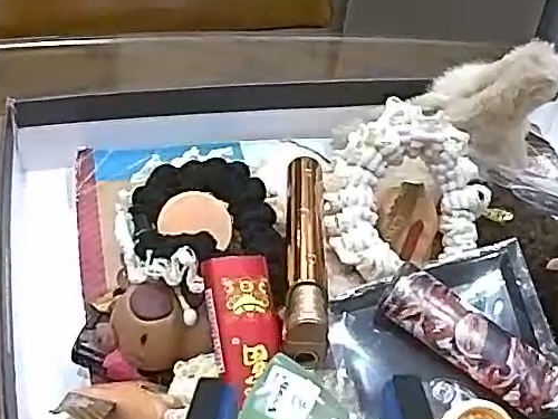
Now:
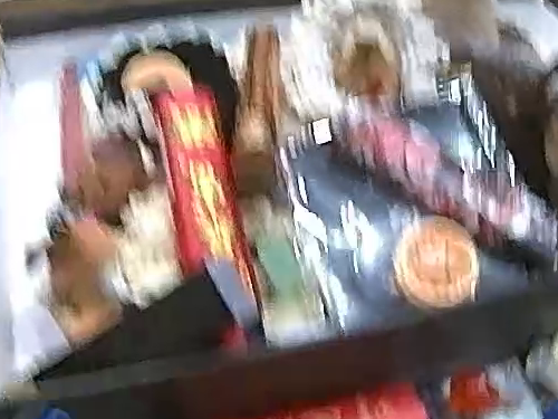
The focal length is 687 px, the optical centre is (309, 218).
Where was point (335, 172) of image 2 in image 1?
[380, 334]
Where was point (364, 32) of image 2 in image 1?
[410, 173]
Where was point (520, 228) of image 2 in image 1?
out of view
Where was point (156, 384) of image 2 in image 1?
out of view
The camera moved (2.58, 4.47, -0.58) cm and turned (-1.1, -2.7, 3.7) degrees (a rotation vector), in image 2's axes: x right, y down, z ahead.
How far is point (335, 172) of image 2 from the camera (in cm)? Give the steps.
Match in image 1: (380, 334)
Lens distortion: small
Without the rotation = (380, 334) rotated by (1.1, 2.7, -3.7) degrees = (420, 315)
Parallax in y = 315 - 172 = 143 px
Pixels from centre = 315 - 218 = 97 px
Depth = (focal length * move down - pixels from centre * move ahead) / parallax = (687 * 4.47 - 97 * (-0.58)) / 143 = (3070.89 - (-56.26)) / 143 = 3127.15 / 143 = 21.9 cm
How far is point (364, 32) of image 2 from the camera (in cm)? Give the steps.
Match in image 1: (410, 173)
Lens distortion: small
Without the rotation = (410, 173) rotated by (1.1, 2.7, -3.7) degrees = (440, 152)
Parallax in y = 152 - 32 = 120 px
Pixels from centre = 152 - 218 = -66 px
Depth = (focal length * move down - pixels from centre * move ahead) / parallax = (687 * 4.47 - (-66) * (-0.58)) / 120 = (3070.89 - 38.28) / 120 = 3032.61 / 120 = 25.3 cm
